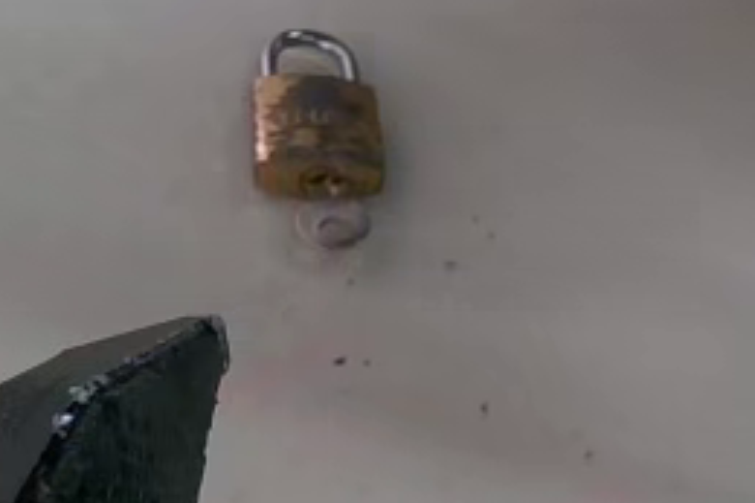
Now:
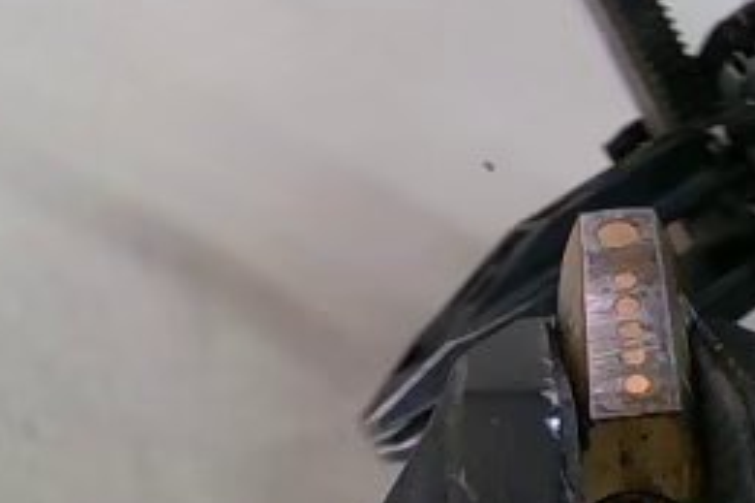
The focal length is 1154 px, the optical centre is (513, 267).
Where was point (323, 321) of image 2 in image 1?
[478, 46]
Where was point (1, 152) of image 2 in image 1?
out of view
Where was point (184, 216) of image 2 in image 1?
out of view
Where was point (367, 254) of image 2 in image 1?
out of view
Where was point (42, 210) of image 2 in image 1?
out of view
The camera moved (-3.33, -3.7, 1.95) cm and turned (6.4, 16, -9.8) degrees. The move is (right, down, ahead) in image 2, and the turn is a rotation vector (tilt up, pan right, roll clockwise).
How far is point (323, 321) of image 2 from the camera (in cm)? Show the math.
In image 1: (478, 46)
Lens distortion: small
With the camera's turn undone = (478, 46) rotated by (-6.4, -16, 9.8) degrees = (178, 140)
Parallax in y = 140 - 321 = -181 px
Pixels from centre = 140 - 267 = -127 px
Depth = (focal length * move down - pixels from centre * move ahead) / parallax = (1154 * (-3.7) - (-127) * 1.95) / (-181) = (-4269.8 - (-247.65)) / (-181) = -4022.15 / (-181) = 22.2 cm
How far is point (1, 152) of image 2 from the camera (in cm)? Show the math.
In image 1: out of view, so can't triangulate
Depth by eye ~ 20.7 cm
